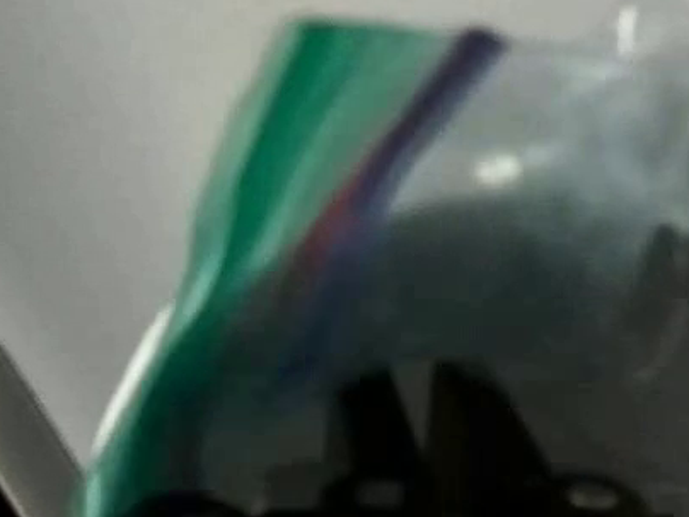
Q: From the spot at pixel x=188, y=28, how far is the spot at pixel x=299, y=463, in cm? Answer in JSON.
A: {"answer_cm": 11.0}
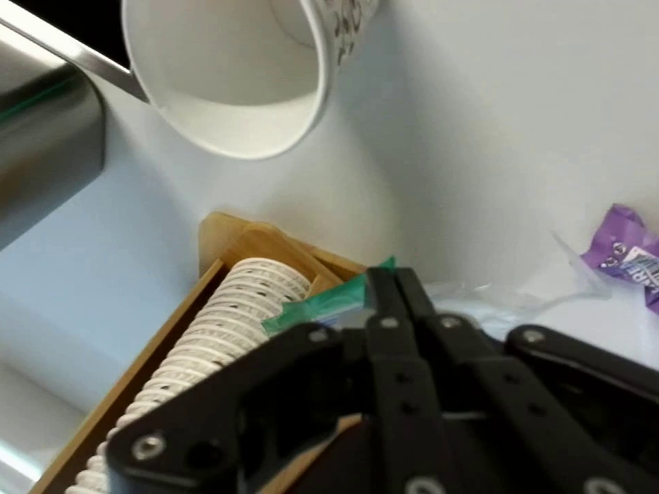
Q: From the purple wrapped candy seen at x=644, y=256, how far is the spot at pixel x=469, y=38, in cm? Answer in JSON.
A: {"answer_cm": 15.7}
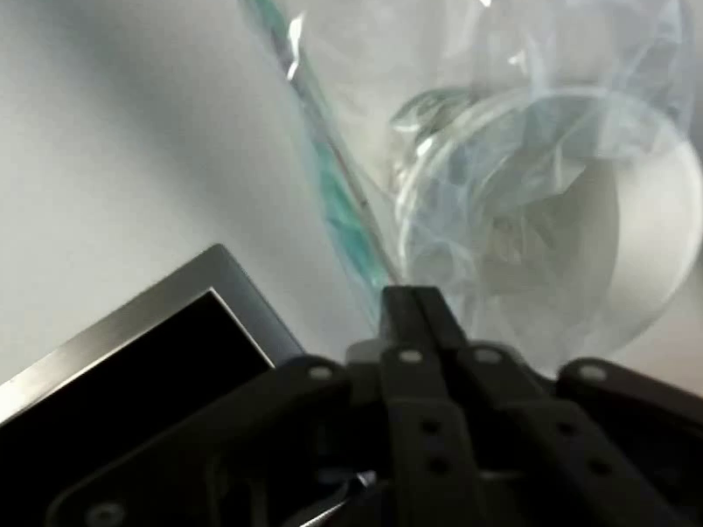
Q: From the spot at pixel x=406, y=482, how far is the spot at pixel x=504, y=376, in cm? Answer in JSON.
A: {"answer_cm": 4.4}
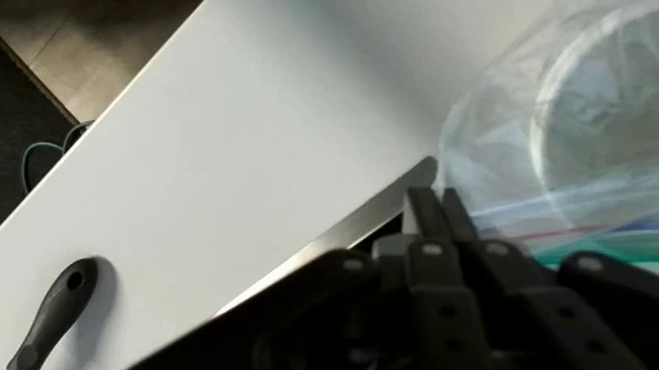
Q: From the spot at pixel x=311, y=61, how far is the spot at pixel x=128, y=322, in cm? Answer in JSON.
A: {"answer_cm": 25.5}
